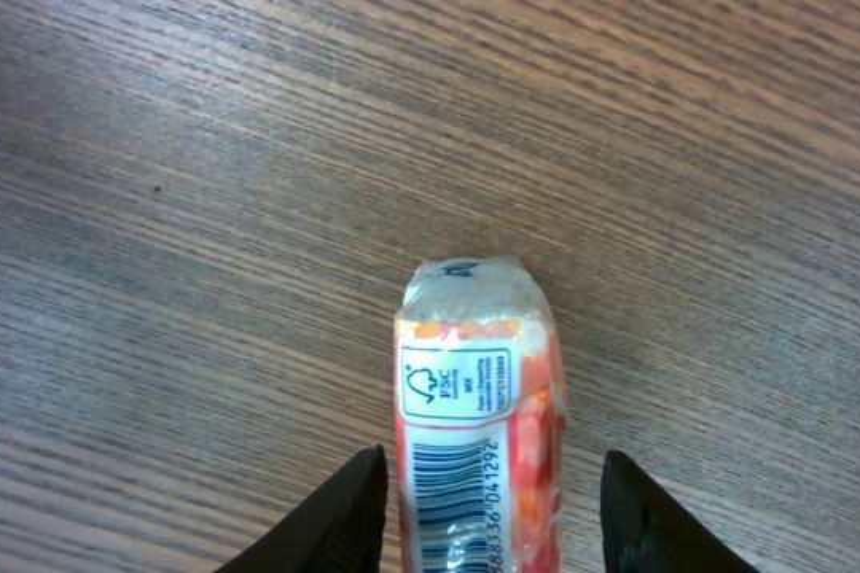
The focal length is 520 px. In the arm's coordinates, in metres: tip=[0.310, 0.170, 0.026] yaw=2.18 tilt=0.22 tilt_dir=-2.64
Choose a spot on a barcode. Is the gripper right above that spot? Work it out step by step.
Barcode: pixel (457, 492)
Where the gripper would land: (492, 475)
Error right in the picture: about -0.006 m
Error up in the picture: about 0.007 m (measured parallel to the ground, though from here the point appears below the landing spot)
Picture right, in the arm's axes = (cos(yaw), sin(yaw)) = (cos(2.18), sin(2.18)) = (-0.572, 0.820)
Picture up, in the arm's axes = (-sin(yaw), cos(yaw)) = (-0.820, -0.572)
Move = error right * picture right + error up * picture up = -0.006 * (-0.572, 0.820) + 0.007 * (-0.820, -0.572) = (-0.002, -0.009) m
Target = tip + move = (0.310, 0.170) + (-0.002, -0.009) = (0.308, 0.161) m
Distance to move = sqrt((-0.002)^2 + (-0.009)^2) = 0.009 m
Lined up (within 0.02 m)? 0.009 < 0.02, so yes
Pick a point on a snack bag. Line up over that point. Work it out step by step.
Snack bag: pixel (478, 355)
Where the gripper would land: (492, 475)
Error right in the picture: about -0.003 m
Error up in the picture: about 0.028 m
Picture right, in the arm's axes = (cos(yaw), sin(yaw)) = (cos(2.18), sin(2.18)) = (-0.572, 0.820)
Picture up, in the arm's axes = (-sin(yaw), cos(yaw)) = (-0.820, -0.572)
Move = error right * picture right + error up * picture up = -0.003 * (-0.572, 0.820) + 0.028 * (-0.820, -0.572) = (-0.021, -0.018) m
Target = tip + move = (0.310, 0.170) + (-0.021, -0.018) = (0.289, 0.152) m
Distance to move = sqrt((-0.021)^2 + (-0.018)^2) = 0.028 m
Already lined up (within 0.02 m)? 0.028 >= 0.02, so no
